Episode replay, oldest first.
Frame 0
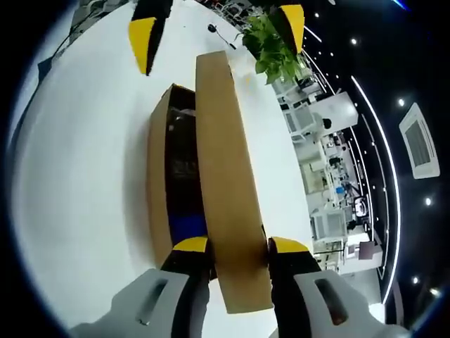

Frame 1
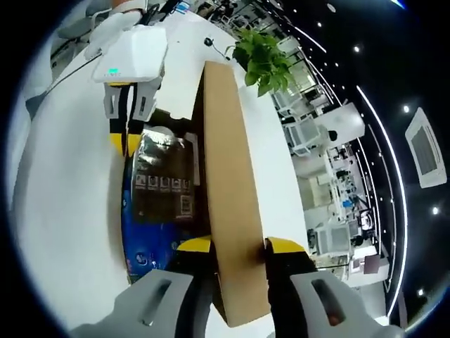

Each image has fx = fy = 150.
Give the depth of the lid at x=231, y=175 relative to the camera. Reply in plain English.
The depth of the lid at x=231, y=175 is 4 in.

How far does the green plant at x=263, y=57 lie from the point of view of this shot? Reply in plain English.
The distance between the camera and the green plant at x=263, y=57 comes out to 18 in.

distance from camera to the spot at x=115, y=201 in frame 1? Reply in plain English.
The distance from the camera to the spot at x=115, y=201 in frame 1 is 8 in.

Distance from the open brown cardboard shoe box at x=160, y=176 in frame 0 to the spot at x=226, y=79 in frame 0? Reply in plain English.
Straight-line distance, the spot at x=226, y=79 in frame 0 to the open brown cardboard shoe box at x=160, y=176 in frame 0: 6 in.

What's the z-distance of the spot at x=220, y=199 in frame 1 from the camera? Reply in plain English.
The camera sees the spot at x=220, y=199 in frame 1 at a depth of 4 in.

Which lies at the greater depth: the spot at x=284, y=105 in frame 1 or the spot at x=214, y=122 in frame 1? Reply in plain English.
Depth comparison of the spot at x=284, y=105 in frame 1 and the spot at x=214, y=122 in frame 1: the farther is the spot at x=284, y=105 in frame 1.

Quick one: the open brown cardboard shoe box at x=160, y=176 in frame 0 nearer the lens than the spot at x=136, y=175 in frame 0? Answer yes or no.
Yes.

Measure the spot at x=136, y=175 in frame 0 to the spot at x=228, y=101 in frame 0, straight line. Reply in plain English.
The estimated distance from the spot at x=228, y=101 in frame 0 to the spot at x=136, y=175 in frame 0 is 8 in.

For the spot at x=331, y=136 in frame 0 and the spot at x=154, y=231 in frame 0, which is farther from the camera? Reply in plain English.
From the camera's viewpoint, the farther of the spot at x=331, y=136 in frame 0 and the spot at x=154, y=231 in frame 0 is the spot at x=331, y=136 in frame 0.

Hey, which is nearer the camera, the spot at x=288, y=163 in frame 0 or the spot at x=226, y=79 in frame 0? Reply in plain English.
Comparing how far the spot at x=288, y=163 in frame 0 and the spot at x=226, y=79 in frame 0 are from the camera, the nearer is the spot at x=226, y=79 in frame 0.

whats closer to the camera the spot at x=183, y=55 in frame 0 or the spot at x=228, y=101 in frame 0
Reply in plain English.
Of the spot at x=183, y=55 in frame 0 and the spot at x=228, y=101 in frame 0, the lower depth value goes to the spot at x=228, y=101 in frame 0.

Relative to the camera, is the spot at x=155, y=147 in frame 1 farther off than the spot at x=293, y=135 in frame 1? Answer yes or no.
No.

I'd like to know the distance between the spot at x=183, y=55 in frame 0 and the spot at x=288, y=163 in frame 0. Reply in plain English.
In the real scene, the spot at x=183, y=55 in frame 0 and the spot at x=288, y=163 in frame 0 are separated by 27 in, point to point.

